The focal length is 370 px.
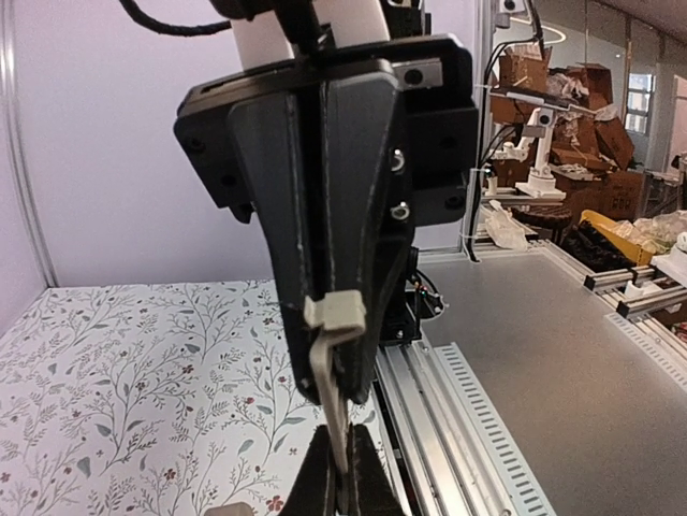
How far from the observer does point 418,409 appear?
422 mm

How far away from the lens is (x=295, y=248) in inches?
3.08

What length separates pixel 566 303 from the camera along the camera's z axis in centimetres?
61.9

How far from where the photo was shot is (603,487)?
27.5cm

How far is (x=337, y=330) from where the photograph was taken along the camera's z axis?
6.7 centimetres

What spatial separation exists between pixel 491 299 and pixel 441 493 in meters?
0.414

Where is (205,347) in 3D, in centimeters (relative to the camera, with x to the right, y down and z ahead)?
(-20.9, 14.7, 53.1)

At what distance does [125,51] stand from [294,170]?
28.86 inches

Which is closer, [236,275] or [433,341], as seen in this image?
[433,341]

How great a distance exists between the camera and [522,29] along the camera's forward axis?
2.035ft

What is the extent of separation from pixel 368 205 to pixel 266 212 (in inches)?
0.92

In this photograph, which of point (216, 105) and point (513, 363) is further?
point (513, 363)

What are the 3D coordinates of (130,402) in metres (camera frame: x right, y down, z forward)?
(-0.284, 0.202, 0.413)

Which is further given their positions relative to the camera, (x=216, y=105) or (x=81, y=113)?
(x=81, y=113)

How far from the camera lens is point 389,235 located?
0.114m

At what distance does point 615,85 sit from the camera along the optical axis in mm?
3492

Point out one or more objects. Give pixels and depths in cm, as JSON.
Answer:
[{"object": "aluminium rail", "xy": [450, 429], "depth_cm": 38.6}, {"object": "thin beige plastic lid", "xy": [325, 374], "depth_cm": 6.6}]
